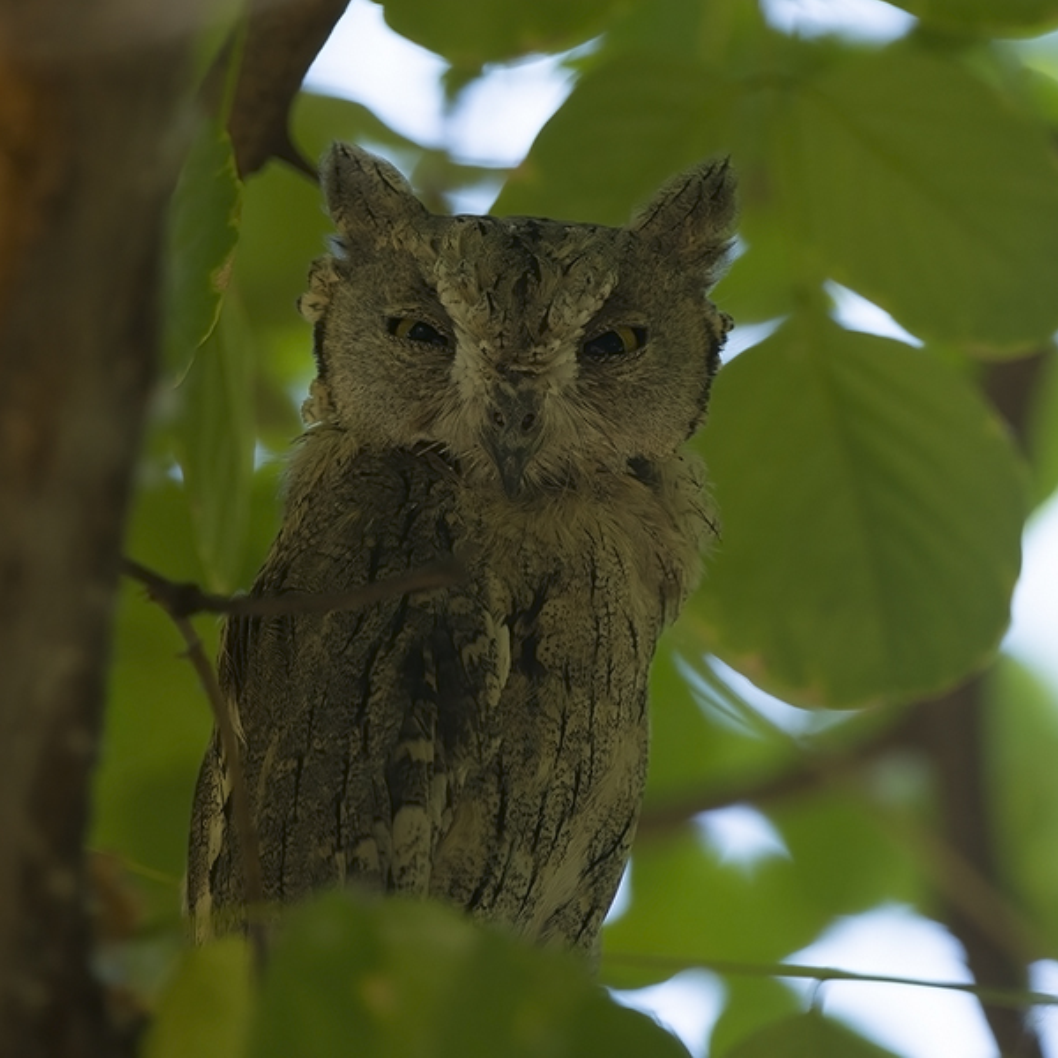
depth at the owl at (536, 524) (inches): 14.8
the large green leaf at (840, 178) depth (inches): 15.1
